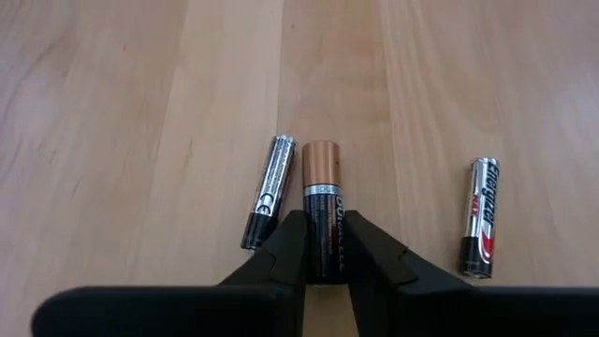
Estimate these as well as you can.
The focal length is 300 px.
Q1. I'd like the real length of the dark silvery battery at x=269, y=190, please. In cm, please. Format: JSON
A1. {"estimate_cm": 4}

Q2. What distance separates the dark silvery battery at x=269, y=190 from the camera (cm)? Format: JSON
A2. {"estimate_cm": 10}

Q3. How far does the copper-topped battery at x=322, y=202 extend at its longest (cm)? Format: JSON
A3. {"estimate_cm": 5}

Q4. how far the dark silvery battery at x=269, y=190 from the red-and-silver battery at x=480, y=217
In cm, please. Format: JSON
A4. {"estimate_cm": 7}

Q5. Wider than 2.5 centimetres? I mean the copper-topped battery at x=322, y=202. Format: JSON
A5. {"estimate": false}

